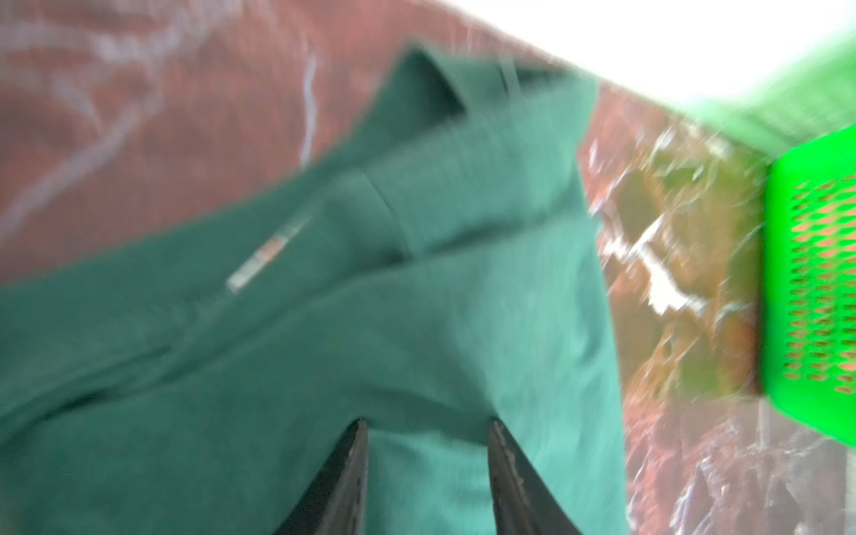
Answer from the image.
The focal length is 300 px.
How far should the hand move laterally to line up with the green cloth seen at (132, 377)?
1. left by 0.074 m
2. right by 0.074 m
1.
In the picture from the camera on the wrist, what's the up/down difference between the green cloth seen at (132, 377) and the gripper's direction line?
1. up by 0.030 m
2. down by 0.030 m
1.
